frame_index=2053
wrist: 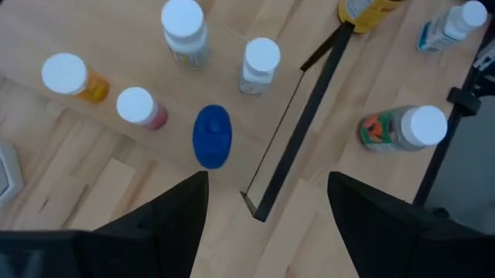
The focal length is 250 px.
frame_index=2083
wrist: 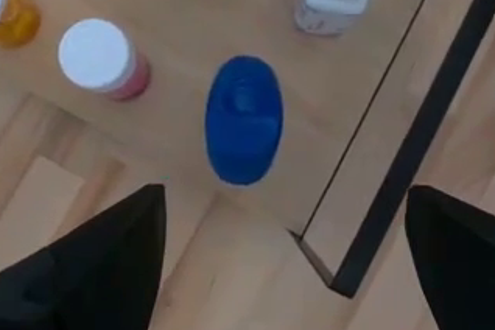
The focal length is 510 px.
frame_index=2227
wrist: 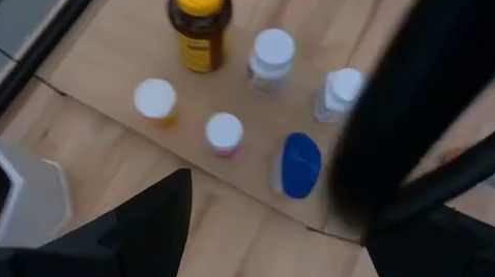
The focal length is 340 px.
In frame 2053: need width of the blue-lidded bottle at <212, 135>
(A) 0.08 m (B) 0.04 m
B

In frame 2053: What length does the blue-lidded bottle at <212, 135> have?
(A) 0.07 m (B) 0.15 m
A

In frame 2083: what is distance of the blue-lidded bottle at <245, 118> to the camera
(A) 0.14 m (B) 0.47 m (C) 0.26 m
C

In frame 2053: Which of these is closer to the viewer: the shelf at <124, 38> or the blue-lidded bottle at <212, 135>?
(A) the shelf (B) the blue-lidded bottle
B

